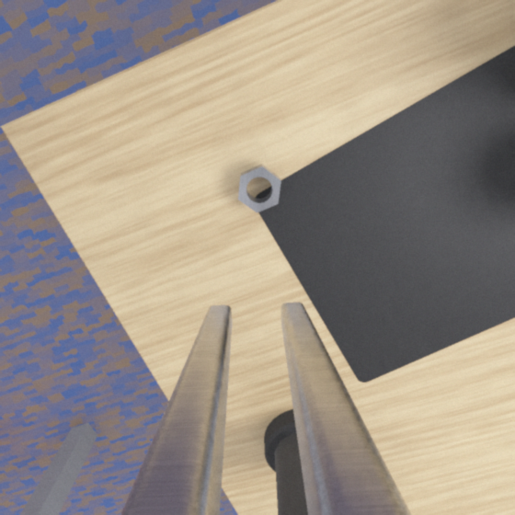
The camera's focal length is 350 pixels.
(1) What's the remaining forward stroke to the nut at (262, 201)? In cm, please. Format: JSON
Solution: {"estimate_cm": 18.8}
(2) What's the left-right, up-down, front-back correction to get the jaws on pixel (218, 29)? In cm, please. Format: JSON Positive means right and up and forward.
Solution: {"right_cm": -2.3, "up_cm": 11.3, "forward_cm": 20.4}
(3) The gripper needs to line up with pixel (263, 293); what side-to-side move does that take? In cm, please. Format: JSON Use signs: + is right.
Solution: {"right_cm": 1.0}
